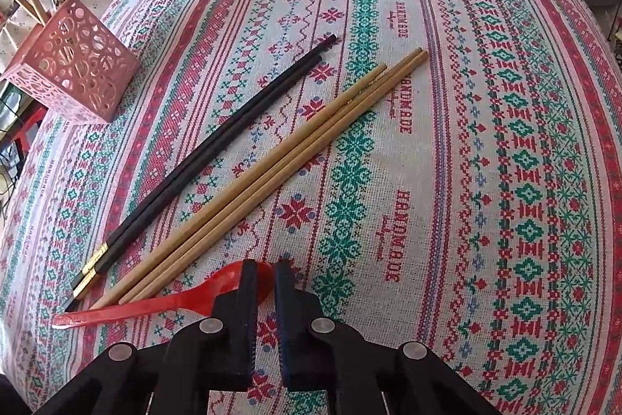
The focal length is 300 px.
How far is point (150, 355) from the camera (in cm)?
6.9
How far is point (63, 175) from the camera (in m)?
0.23
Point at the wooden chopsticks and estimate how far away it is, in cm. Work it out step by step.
Location: (281, 168)
Edge pixels: (249, 169), (271, 194)
Size in pixels = √((271 - 249)² + (194 - 169)²) = 33 px
Physical size ≈ 1.7 cm
Depth = focal length × physical size / size in pixels = 300 × 1.7 / 33 = 15.5 cm
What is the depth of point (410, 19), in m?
0.15
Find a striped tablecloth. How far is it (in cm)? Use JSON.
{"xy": [482, 144], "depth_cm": 11.6}
